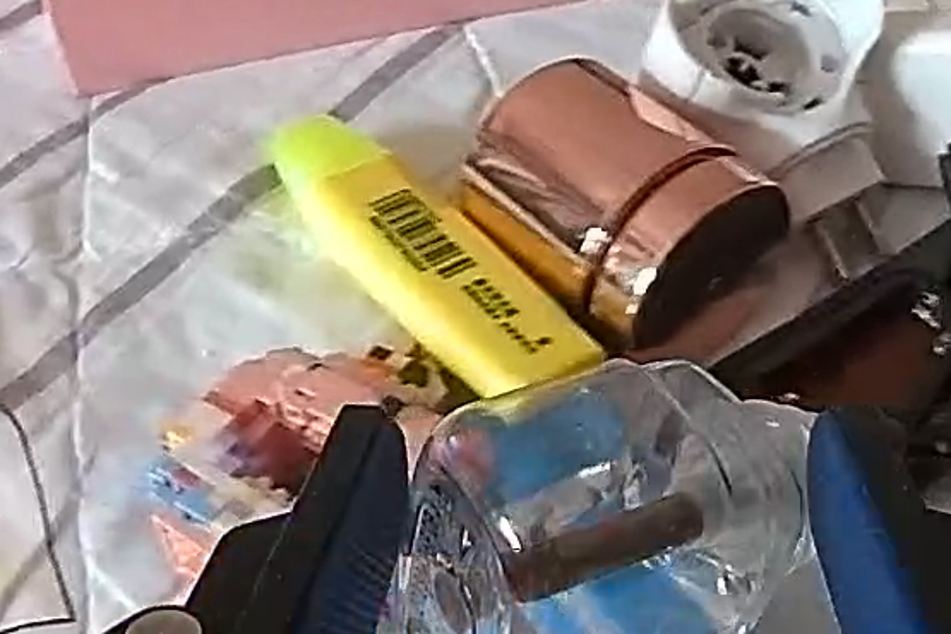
Scrolling through this picture from its lower end, which of the rose-gold cylinder near (636, 218) or the yellow highlighter near (494, 328) do you come across first?
[A] the rose-gold cylinder
[B] the yellow highlighter
=> B
Where should a robot be, right or left of the rose-gold cylinder near (636, 218), to pull it away from the side edge of the picture it's nearest?
[A] right
[B] left
=> B
